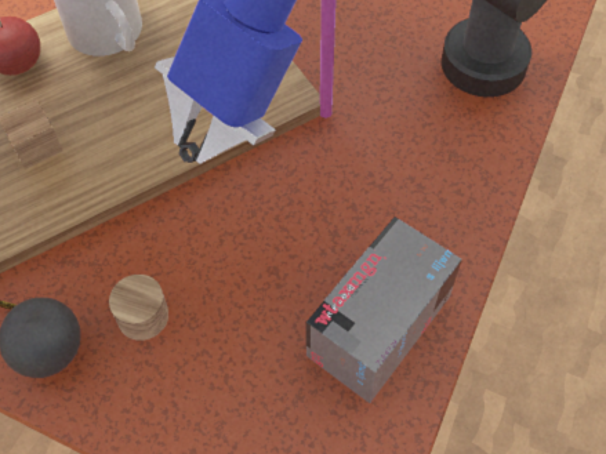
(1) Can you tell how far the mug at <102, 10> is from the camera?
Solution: 82.2 centimeters
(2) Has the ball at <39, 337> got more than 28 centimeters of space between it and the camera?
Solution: yes
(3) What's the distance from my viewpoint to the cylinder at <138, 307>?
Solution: 70.9 centimeters
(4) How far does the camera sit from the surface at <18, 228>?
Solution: 77.1 centimeters
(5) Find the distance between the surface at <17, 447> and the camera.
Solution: 154.5 centimeters
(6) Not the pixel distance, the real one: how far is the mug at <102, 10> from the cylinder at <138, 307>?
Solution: 31.5 centimeters
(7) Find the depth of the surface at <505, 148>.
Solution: 83.3 centimeters
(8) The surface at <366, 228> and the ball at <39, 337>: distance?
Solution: 30.9 centimeters
